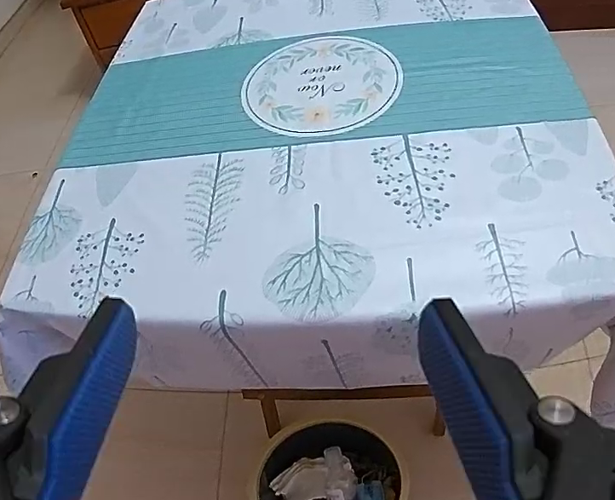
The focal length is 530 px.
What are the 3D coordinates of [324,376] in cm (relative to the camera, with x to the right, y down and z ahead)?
(1.9, 13.3, 53.4)

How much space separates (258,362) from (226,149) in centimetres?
24.3

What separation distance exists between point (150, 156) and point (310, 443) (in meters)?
0.532

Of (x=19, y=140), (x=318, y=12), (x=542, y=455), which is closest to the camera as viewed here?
(x=542, y=455)

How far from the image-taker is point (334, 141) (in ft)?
1.844

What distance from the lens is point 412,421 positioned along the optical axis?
1.015 meters

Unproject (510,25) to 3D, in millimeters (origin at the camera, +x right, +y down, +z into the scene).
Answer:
(290, -302, 641)

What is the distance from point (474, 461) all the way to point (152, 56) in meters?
0.774

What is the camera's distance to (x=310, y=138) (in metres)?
0.573

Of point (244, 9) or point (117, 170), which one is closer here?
point (117, 170)

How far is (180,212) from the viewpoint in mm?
538

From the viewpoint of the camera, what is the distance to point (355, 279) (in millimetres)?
459

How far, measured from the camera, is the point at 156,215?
0.542 metres

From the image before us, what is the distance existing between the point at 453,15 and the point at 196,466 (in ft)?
3.201

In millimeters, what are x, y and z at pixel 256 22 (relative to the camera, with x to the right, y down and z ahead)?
(-77, -349, 746)

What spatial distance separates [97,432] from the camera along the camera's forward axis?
0.329ft

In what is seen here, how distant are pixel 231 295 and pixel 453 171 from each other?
0.250m

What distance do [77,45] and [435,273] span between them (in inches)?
92.54

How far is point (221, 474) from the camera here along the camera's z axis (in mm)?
1010

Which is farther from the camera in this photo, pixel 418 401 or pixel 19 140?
pixel 19 140

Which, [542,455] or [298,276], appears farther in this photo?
[298,276]

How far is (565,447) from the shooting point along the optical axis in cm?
8.1

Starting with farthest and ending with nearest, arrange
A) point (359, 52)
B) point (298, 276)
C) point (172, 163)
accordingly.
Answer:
1. point (359, 52)
2. point (172, 163)
3. point (298, 276)
